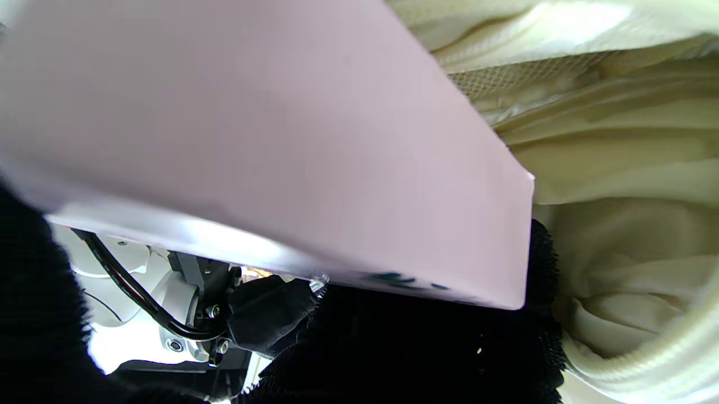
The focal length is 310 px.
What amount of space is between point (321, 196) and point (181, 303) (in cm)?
20.4

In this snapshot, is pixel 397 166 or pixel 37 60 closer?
pixel 37 60

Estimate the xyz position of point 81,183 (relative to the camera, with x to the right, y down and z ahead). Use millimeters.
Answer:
(-35, -4, 39)

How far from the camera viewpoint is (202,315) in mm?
215

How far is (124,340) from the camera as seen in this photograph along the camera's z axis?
0.218 meters

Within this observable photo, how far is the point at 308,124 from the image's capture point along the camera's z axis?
52mm

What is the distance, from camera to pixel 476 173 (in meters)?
0.080

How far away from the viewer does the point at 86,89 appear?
37 mm

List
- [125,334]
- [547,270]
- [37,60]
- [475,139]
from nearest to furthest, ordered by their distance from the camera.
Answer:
[37,60]
[475,139]
[547,270]
[125,334]

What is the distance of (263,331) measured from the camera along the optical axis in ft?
0.680

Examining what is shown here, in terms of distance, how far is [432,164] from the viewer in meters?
0.070

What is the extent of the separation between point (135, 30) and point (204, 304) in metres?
0.213

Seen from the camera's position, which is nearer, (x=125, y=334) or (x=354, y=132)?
(x=354, y=132)

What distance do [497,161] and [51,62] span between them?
0.093 meters

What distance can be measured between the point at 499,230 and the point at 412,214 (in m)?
0.036

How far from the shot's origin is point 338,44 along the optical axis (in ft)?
0.182

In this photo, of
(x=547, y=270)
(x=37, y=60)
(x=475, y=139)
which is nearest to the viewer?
(x=37, y=60)

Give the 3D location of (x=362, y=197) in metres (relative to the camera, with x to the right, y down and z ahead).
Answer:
(0.002, -0.003, 0.058)

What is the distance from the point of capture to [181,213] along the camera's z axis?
0.143ft

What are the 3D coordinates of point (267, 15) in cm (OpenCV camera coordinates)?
(-1.3, -3.1, 4.8)

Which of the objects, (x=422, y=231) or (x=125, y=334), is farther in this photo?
(x=125, y=334)

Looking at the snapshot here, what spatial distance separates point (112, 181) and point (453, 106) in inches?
2.73
